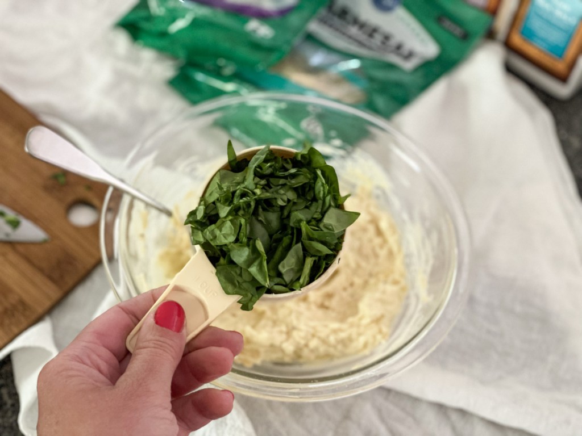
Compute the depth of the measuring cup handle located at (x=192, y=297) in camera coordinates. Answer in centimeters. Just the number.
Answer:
45.2
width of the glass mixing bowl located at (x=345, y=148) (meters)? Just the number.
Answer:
0.243
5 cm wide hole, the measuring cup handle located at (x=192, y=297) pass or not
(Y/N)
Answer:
Y.
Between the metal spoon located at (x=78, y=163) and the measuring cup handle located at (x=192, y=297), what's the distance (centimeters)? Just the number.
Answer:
12.2
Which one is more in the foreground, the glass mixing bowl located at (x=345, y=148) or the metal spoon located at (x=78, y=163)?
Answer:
metal spoon
